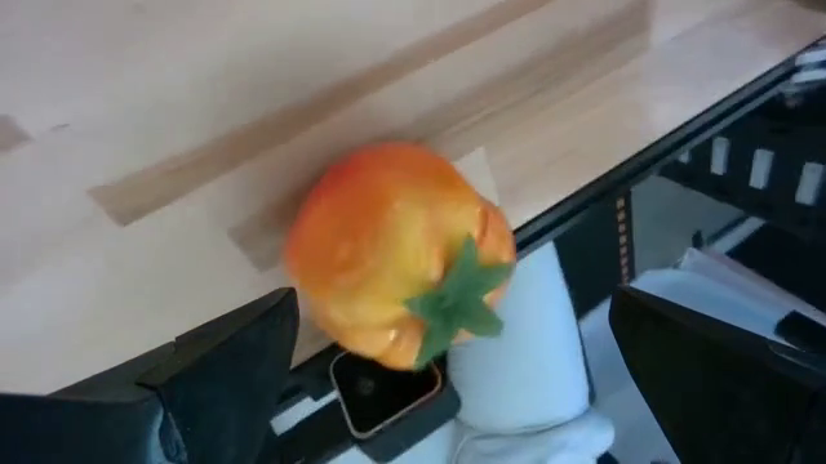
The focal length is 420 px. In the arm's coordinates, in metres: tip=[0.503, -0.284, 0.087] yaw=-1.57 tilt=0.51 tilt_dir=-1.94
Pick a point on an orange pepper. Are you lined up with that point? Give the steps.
Orange pepper: at (381, 251)
Spot straight below the gripper: (424, 274)
Gap right in the image ≈ -0.011 m
Gap up in the image ≈ 0.007 m
Image right, in the arm's axes = (cos(yaw), sin(yaw)) = (cos(-1.57), sin(-1.57)) = (0.001, -1.000)
Image up, in the arm's axes = (-sin(yaw), cos(yaw)) = (1.000, 0.001)
Move = gap right * image right + gap up * image up = -0.011 * (0.001, -1.000) + 0.007 * (1.000, 0.001) = (0.007, 0.011) m
Target = tip + move = (0.503, -0.284) + (0.007, 0.011) = (0.510, -0.273) m
Distance to move = sqrt(0.007^2 + 0.011^2) = 0.013 m
Lined up (within 0.02 m)? 0.013 < 0.02, so yes
